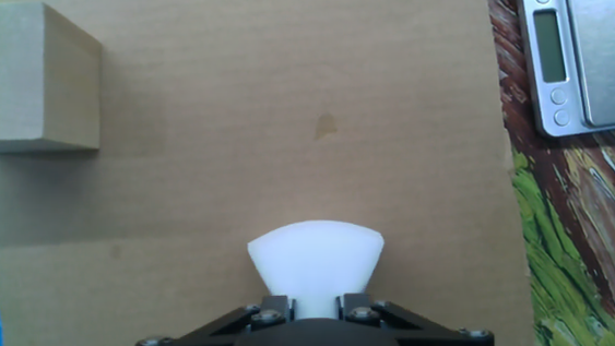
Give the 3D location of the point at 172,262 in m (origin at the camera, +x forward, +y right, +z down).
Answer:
(0.271, -0.073, 0.048)

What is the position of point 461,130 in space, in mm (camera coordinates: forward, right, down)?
(282, 89, -25)

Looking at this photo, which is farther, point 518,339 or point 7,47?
point 518,339

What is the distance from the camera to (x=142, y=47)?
0.27 metres

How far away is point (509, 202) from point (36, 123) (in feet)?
0.80

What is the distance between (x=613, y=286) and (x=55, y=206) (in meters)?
0.32

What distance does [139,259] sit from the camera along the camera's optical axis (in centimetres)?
27.0

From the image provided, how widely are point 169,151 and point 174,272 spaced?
6.6 centimetres

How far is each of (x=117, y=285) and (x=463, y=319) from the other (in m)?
0.19

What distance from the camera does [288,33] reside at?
0.911 ft

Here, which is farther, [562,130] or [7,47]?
[562,130]

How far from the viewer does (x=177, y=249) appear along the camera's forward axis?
0.889ft

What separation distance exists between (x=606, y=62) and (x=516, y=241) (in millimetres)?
116

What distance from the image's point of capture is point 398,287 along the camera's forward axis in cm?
27.7

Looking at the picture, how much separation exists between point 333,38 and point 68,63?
0.447ft

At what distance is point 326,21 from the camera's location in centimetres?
27.9

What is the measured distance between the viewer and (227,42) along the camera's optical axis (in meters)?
0.28

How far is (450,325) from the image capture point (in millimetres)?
279

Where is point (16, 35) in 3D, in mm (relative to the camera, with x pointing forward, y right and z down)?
(211, -122, -58)

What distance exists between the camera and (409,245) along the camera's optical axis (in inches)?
10.95
